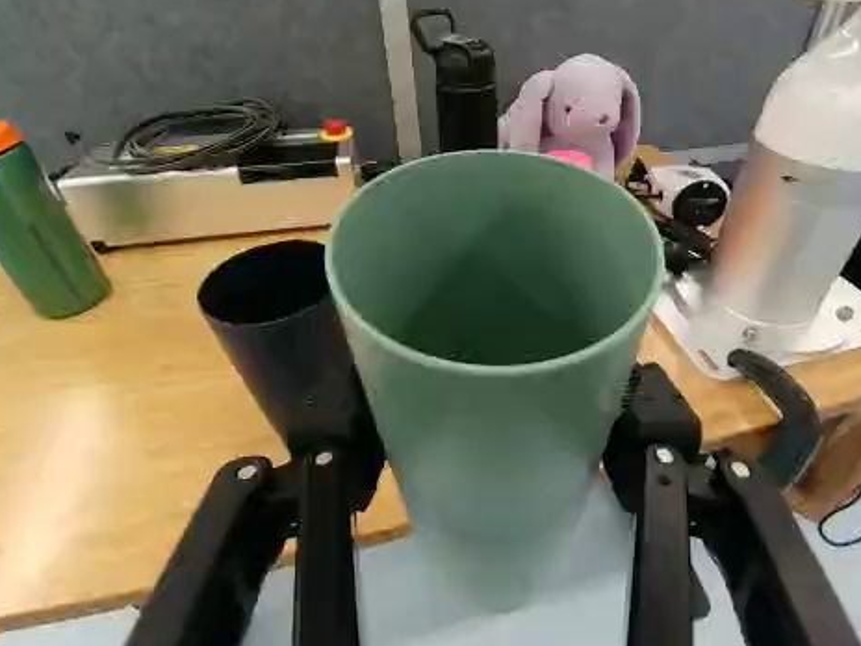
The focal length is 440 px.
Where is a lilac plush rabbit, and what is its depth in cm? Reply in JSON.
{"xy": [581, 106], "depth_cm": 60.4}
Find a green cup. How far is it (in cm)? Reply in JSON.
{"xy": [494, 277], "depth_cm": 14.5}
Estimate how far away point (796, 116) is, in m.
0.374
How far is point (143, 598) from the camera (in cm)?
29.0
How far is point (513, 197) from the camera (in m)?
0.128
